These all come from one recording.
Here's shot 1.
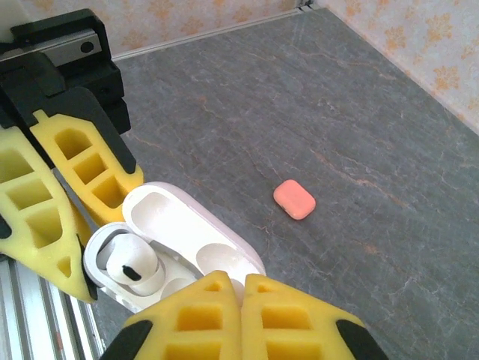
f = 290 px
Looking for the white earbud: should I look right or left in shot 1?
left
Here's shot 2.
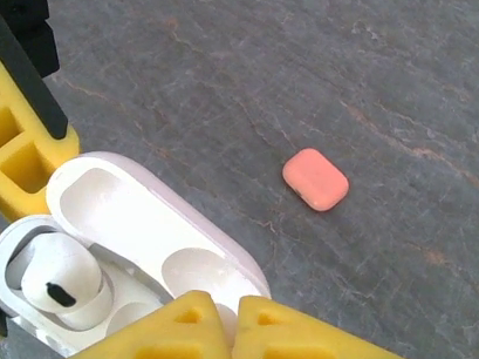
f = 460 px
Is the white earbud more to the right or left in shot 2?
left
